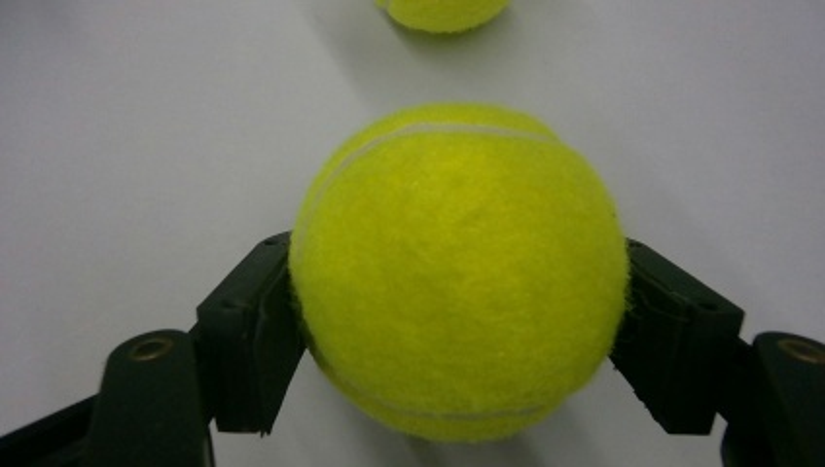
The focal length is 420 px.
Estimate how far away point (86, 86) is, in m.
0.162
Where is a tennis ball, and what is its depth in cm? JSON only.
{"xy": [460, 253], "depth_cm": 6.2}
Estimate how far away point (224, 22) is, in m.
0.171
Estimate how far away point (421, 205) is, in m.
0.063
